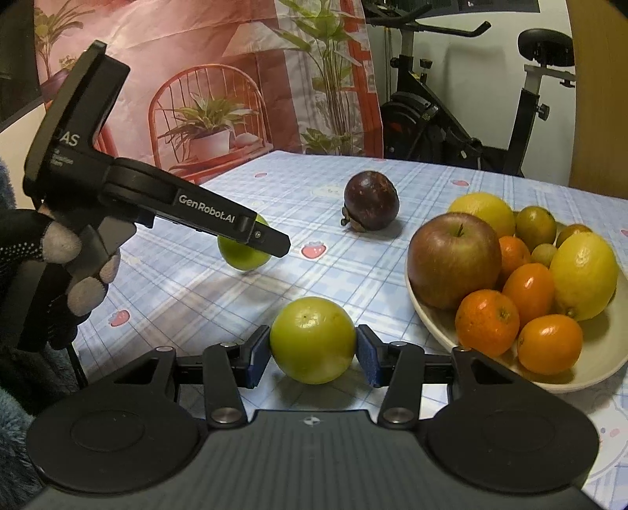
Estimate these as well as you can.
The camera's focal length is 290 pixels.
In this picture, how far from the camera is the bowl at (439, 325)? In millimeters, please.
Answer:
It's roughly 166 mm from the lens.
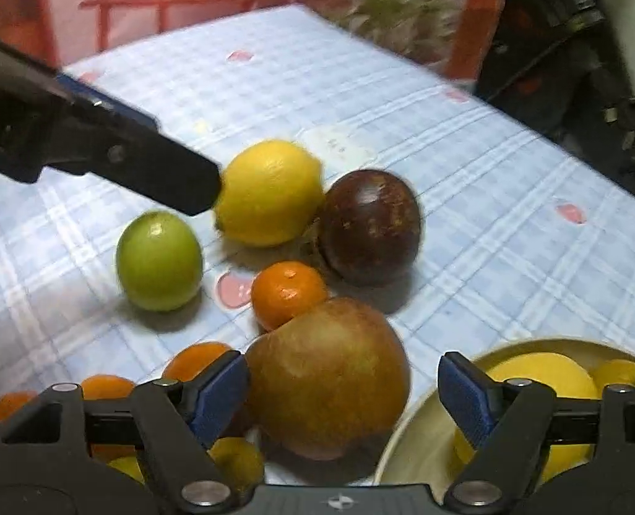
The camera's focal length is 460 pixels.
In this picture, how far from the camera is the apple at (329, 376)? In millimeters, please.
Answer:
It's roughly 136 mm from the lens.
